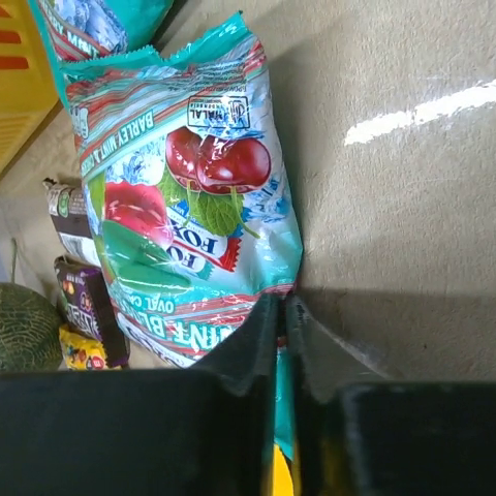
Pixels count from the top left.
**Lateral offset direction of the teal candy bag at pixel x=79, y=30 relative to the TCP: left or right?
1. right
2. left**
2

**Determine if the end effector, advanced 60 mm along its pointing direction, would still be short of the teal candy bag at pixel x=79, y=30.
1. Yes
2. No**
1

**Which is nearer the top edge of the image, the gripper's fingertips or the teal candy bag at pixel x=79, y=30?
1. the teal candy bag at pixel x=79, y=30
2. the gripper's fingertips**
1

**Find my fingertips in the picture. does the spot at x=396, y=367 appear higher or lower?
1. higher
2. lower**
2

